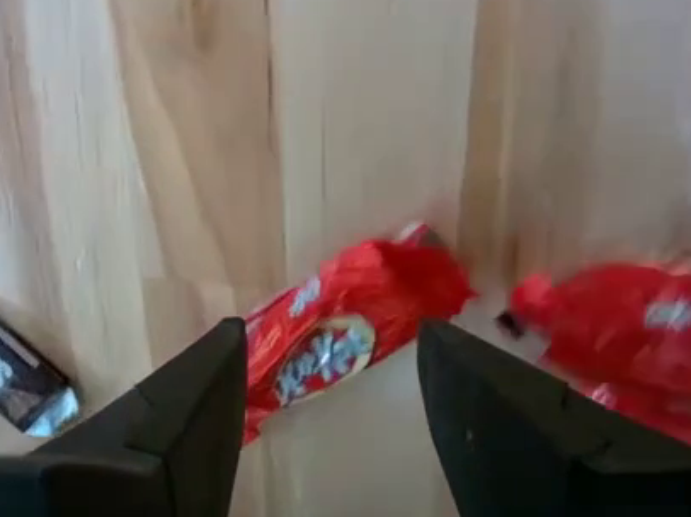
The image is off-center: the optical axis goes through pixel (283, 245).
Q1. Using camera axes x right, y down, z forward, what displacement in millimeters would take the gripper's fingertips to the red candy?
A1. (6, 3, 26)

